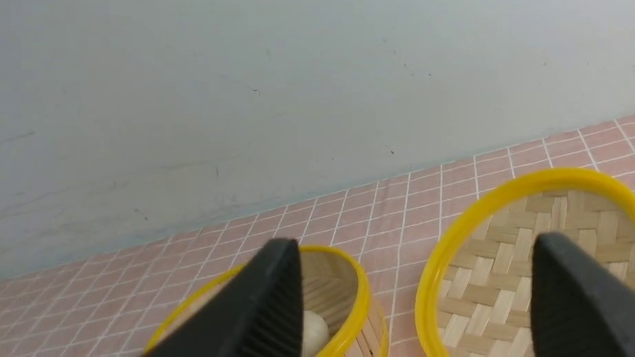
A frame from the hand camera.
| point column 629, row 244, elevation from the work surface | 0.060m |
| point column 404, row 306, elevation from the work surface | 0.000m |
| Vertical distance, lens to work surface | 0.390m |
